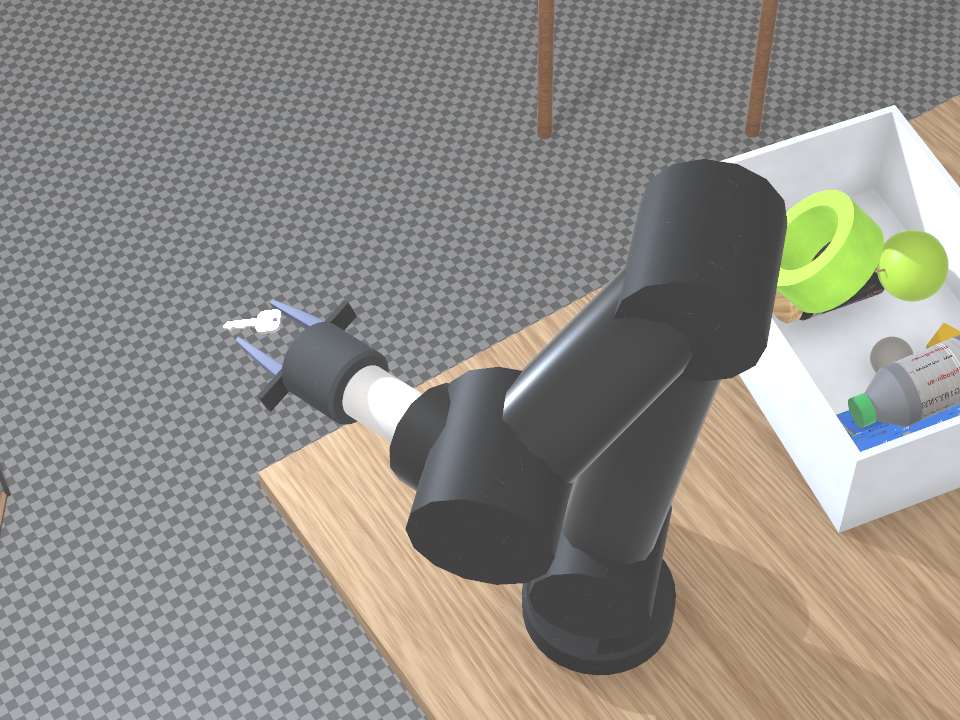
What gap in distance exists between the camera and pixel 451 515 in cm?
126.8

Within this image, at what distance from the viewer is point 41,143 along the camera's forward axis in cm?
339.6

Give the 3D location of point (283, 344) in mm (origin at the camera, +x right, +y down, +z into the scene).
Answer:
(-330, -26, 3098)

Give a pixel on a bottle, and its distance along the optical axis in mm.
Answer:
(911, 387), 1708 mm

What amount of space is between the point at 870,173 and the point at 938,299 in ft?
0.54

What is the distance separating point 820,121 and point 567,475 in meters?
2.23

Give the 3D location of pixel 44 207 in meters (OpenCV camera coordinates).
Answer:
(-0.777, -0.272, 3.298)

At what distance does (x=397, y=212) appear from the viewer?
3275 millimetres

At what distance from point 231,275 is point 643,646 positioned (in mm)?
1699

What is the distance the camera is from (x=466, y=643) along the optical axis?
1.69 meters

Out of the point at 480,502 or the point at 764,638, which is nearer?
the point at 480,502

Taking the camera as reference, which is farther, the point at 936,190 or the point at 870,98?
the point at 870,98

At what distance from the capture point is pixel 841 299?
1772 millimetres

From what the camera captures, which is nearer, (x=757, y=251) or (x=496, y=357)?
(x=757, y=251)

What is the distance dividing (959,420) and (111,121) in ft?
7.00

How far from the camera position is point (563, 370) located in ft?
4.20

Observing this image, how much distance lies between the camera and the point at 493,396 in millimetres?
1301

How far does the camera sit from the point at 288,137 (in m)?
3.39
